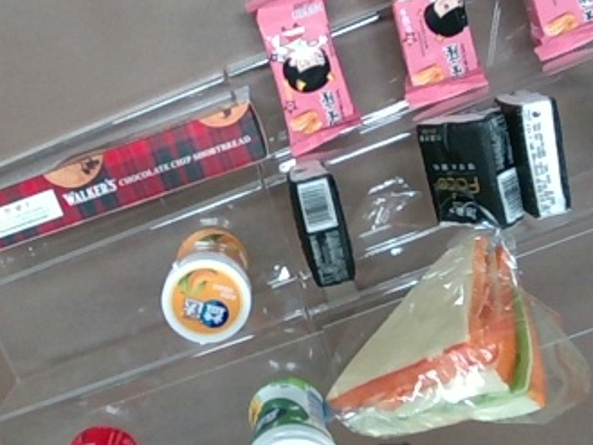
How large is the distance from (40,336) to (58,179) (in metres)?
0.17

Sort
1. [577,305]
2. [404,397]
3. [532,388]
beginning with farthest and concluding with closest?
[577,305]
[404,397]
[532,388]

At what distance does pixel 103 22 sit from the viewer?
545mm

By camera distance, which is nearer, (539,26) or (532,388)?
(532,388)

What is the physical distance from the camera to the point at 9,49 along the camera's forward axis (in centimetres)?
54.4

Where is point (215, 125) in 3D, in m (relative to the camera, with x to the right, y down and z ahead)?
(-0.054, -0.064, 0.456)

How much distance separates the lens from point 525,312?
0.39 metres

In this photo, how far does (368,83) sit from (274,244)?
15.0 centimetres

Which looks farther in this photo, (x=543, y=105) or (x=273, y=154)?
(x=273, y=154)

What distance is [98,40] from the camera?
0.55 metres

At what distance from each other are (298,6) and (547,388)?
0.964ft

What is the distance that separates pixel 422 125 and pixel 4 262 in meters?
0.35

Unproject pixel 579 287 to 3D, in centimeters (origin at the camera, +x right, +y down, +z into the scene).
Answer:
(24.0, 5.5, 62.0)

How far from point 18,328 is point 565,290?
1.522 feet

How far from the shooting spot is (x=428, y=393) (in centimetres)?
39.0

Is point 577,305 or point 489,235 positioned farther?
point 577,305

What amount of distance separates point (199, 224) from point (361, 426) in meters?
0.20

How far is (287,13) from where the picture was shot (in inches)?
19.15

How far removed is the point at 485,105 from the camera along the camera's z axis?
47.2 cm

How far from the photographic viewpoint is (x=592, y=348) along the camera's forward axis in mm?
633

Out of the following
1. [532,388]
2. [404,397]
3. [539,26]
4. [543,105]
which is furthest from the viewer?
[539,26]

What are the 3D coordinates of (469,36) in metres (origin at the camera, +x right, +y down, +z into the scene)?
(0.120, -0.131, 0.499)

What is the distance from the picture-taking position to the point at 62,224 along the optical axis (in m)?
0.47
